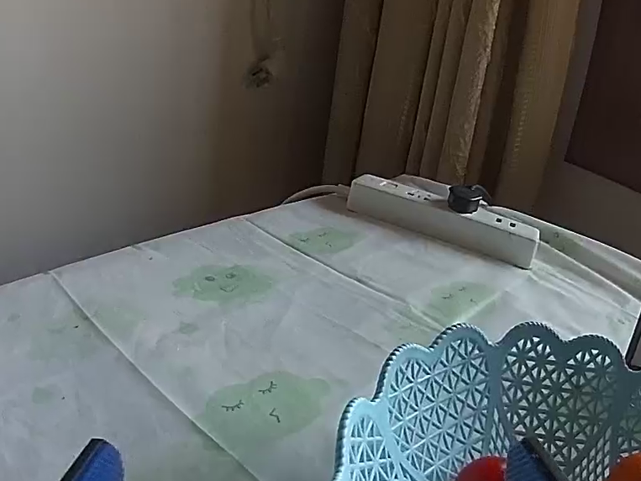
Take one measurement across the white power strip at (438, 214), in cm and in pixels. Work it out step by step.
Actual span ≈ 18.4 cm
Edges: (351, 185), (536, 247)
Apparent span = √((536 − 351)² + (247 − 185)²) = 195 px
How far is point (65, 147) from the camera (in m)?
0.555
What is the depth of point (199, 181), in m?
0.729
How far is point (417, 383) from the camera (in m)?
0.201
